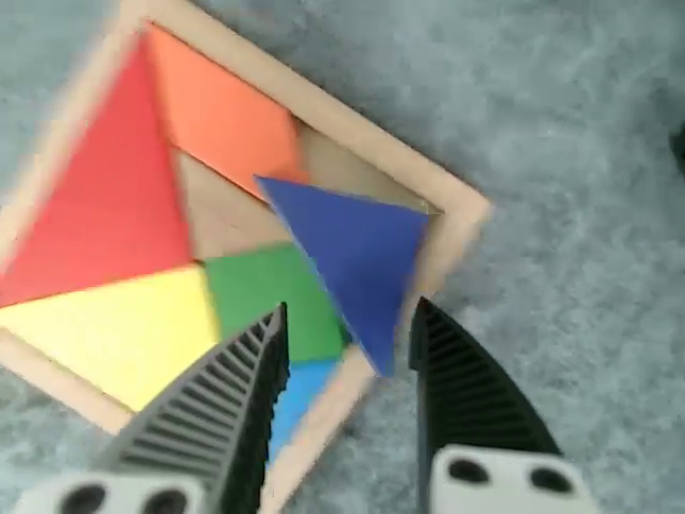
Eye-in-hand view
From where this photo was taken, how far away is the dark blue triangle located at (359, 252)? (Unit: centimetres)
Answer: 13.1 centimetres.
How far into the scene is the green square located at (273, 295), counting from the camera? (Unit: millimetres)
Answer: 144 millimetres.
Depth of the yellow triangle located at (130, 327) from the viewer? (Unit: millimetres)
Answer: 149 millimetres.
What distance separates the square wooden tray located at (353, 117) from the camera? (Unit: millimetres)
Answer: 139 millimetres.
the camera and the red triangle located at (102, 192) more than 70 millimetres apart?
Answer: Yep.
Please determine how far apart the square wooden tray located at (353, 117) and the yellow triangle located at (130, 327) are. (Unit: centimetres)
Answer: 9.3 centimetres.
